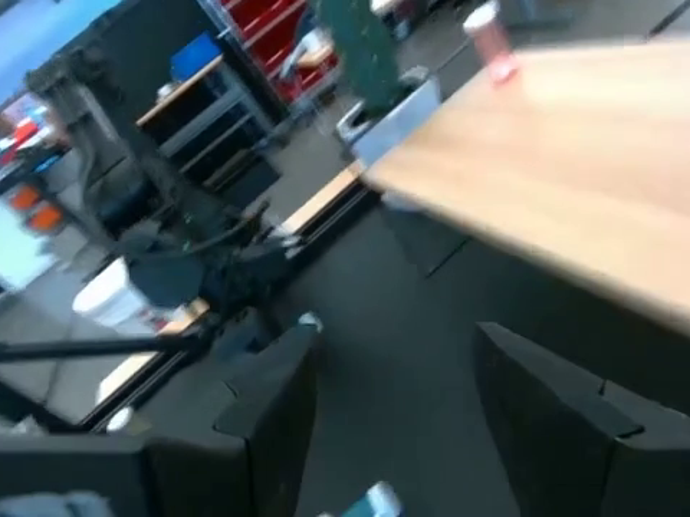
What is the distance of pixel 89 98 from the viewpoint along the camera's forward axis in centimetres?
51.3

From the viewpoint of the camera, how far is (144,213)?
45.5 centimetres

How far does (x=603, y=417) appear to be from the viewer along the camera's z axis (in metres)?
0.06

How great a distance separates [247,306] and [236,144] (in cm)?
396.1

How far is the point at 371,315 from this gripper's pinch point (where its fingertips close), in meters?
0.43

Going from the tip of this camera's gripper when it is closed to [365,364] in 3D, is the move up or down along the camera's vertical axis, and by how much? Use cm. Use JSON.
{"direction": "down", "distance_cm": 9.2}

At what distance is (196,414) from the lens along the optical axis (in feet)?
0.21

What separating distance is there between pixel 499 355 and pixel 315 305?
21.19 inches

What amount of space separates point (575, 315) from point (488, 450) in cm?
13.5

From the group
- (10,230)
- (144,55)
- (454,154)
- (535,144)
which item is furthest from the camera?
(10,230)

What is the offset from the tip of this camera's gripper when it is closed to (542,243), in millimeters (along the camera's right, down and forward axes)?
(98, -28, 148)

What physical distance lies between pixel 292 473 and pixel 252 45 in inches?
175.29

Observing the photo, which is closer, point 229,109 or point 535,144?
point 535,144

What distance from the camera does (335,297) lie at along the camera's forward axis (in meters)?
0.61

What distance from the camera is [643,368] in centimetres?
32.3

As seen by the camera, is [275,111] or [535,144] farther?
[275,111]

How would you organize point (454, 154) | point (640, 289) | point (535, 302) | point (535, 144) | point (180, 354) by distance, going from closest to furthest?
point (640, 289) → point (535, 144) → point (454, 154) → point (535, 302) → point (180, 354)

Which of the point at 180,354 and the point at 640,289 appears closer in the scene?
the point at 640,289

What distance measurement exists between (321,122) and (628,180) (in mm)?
3777

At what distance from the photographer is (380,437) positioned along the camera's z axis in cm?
40.9

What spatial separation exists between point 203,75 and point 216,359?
3.81 metres

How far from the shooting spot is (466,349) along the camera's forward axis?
1.392ft

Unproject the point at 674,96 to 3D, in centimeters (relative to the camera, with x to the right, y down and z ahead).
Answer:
(20.1, -9.8, 27.7)

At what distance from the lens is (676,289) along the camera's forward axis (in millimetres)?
195

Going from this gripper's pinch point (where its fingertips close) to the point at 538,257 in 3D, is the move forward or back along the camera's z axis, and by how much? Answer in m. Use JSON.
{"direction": "forward", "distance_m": 0.149}

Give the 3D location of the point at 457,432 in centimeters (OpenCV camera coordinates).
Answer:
(9.1, 14.0, 37.0)

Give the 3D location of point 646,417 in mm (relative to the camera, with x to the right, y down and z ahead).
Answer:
(40, 21, 61)
